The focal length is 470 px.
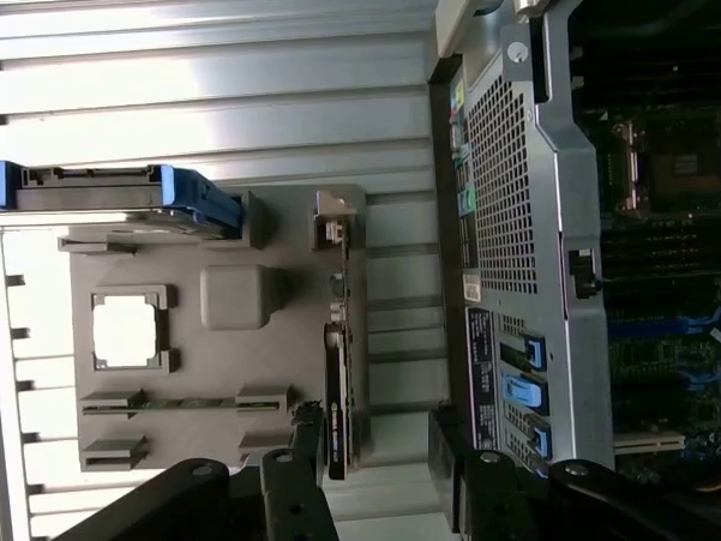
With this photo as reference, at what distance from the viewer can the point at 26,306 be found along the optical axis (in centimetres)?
34.8

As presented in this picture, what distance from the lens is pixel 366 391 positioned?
0.353m

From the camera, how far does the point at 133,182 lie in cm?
19.7

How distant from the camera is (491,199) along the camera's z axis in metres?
0.272

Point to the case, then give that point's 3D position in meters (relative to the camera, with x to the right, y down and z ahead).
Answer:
(511, 228), at (0.078, -0.022, 0.245)

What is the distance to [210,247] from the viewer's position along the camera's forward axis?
0.315 metres

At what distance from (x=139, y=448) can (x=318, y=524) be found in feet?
1.037

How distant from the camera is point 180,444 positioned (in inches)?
13.54

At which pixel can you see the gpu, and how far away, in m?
[337, 391], 0.275 m

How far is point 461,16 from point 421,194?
0.421 feet

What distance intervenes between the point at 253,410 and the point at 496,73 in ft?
0.844

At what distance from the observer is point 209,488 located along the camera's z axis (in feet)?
0.291

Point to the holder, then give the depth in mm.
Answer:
(206, 371), 345 mm

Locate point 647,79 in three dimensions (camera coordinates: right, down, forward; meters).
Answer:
(0.205, -0.136, 0.342)

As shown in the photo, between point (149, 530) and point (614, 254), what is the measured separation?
1.138 ft

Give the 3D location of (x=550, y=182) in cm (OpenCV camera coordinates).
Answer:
(7.7, -3.6, 19.5)

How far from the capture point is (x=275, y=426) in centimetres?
34.6
